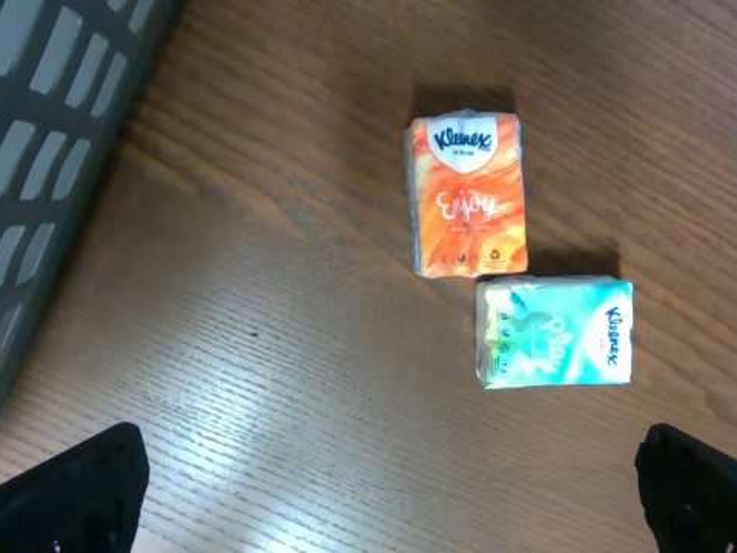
Q1. Say how far the green packet at [553, 321] is from the orange Kleenex pack at [464, 143]. Tell me briefly.
A1. About 3.7 inches.

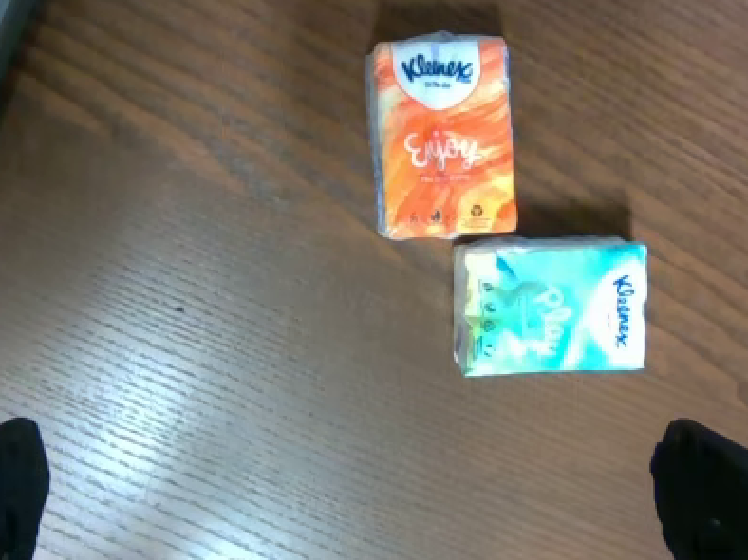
Q2. Say how far the green packet at [549, 293] is from the orange Kleenex pack at [435, 74]. Tell me briefly.
A2. About 3.7 inches.

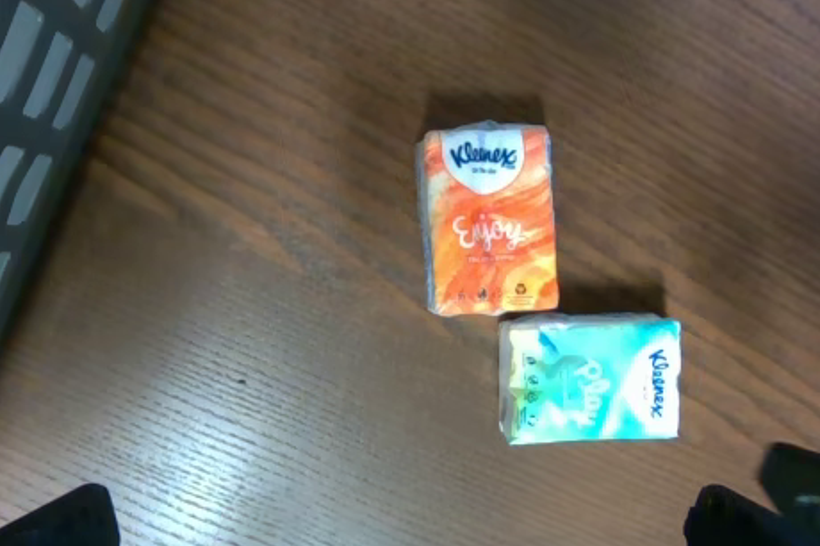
Q3. Say how far the green packet at [589, 366] is from the orange Kleenex pack at [482, 161]. Tell me briefly.
A3. About 3.7 inches.

